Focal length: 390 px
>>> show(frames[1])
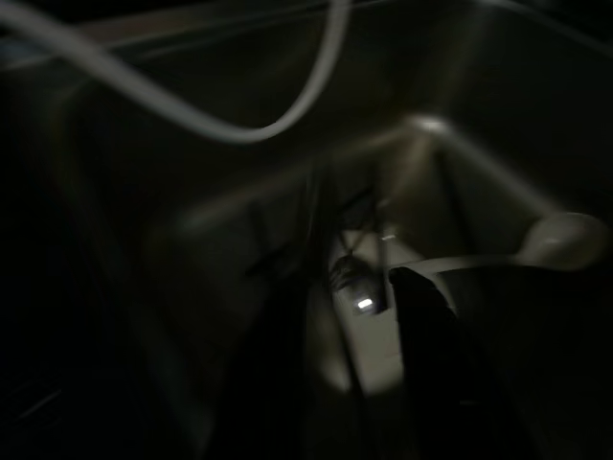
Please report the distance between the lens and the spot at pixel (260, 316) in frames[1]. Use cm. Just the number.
8.8

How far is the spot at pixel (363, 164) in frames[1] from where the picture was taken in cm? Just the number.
51.5

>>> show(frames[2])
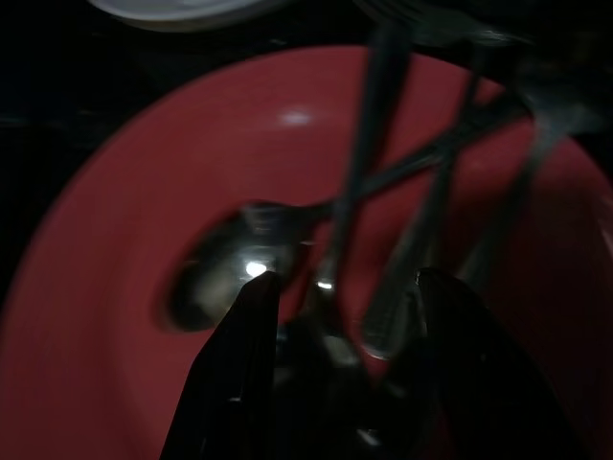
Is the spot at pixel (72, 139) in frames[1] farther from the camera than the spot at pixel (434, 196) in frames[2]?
yes

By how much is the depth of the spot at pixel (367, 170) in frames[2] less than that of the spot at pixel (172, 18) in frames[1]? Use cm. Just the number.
14.5

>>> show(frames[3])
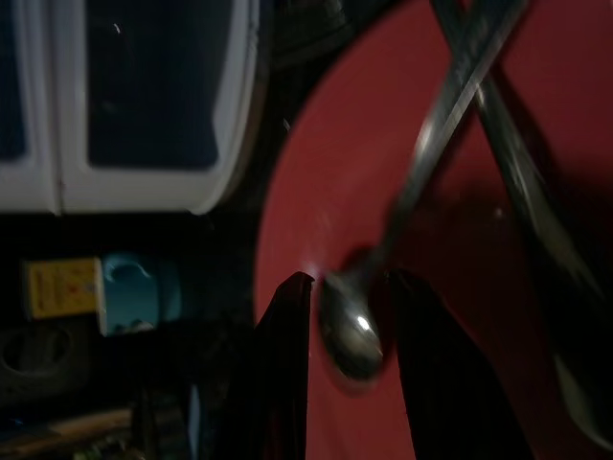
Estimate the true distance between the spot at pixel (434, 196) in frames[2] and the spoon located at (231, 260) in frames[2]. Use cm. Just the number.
7.6

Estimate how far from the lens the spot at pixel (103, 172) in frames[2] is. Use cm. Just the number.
16.9

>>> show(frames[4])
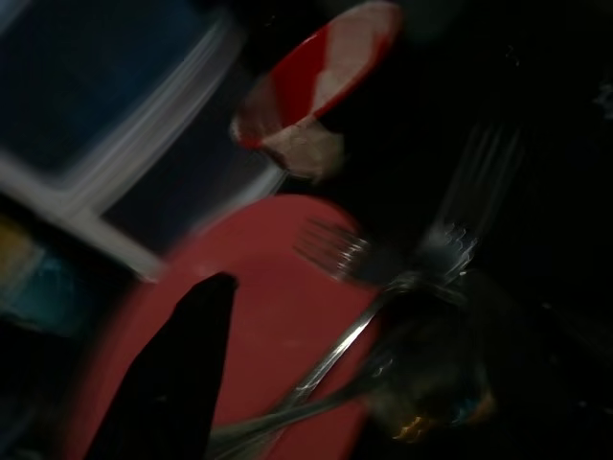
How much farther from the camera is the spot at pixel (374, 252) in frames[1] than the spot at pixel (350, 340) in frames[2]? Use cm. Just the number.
30.8

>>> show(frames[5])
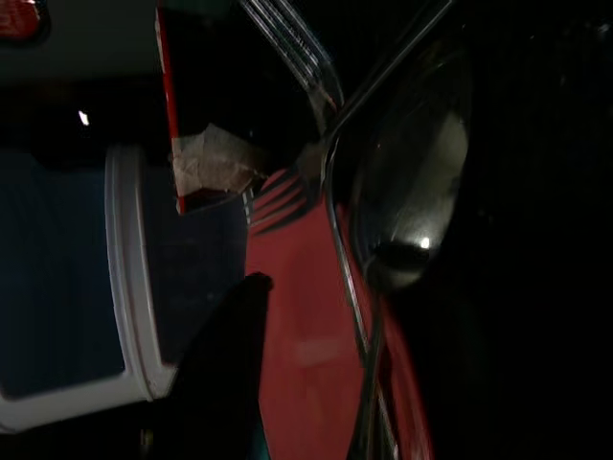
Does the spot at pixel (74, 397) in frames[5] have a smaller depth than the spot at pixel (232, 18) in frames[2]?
no

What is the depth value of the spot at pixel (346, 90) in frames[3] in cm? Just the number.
14.8

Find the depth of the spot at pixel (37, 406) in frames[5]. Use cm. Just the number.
30.6

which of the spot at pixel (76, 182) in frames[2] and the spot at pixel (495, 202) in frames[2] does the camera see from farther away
spot at pixel (76, 182) in frames[2]

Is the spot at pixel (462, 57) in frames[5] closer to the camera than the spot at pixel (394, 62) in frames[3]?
yes

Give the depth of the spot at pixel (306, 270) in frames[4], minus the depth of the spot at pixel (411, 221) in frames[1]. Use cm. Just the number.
-24.6

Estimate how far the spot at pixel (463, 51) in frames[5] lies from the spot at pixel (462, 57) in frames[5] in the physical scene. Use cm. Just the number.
0.2

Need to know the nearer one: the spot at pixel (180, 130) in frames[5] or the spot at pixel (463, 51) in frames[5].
spot at pixel (463, 51) in frames[5]

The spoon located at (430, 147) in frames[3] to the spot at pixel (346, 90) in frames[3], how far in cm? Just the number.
5.1

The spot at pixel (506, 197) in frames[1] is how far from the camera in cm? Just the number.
50.7

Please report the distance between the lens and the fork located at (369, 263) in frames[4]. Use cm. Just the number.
20.2

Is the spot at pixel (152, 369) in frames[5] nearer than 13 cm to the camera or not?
no

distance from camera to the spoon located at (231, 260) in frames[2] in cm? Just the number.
14.5

